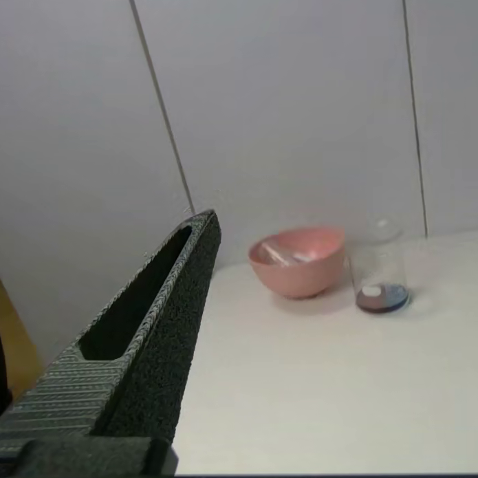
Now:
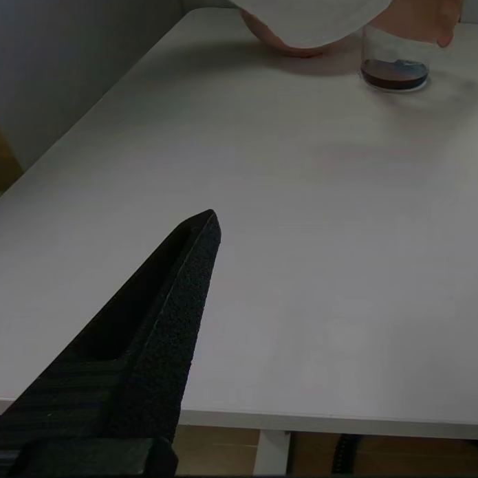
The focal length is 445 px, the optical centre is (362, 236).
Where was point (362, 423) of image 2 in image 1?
out of view
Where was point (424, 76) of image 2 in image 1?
[406, 297]
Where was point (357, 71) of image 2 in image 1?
[352, 304]
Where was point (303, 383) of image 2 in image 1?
out of view
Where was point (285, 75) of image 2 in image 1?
[297, 317]
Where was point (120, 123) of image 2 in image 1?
hidden
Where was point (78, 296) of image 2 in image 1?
out of view
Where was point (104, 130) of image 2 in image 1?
hidden
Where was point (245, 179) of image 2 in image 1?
[278, 422]
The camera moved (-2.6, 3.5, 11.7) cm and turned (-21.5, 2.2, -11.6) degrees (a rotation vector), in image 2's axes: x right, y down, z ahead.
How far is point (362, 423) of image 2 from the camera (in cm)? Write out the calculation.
Same point in image 1: out of view, so can't triangulate
Estimated depth ≈ 21.7 cm
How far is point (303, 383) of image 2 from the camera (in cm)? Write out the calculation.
Same point in image 1: out of view, so can't triangulate
Estimated depth ≈ 22.8 cm
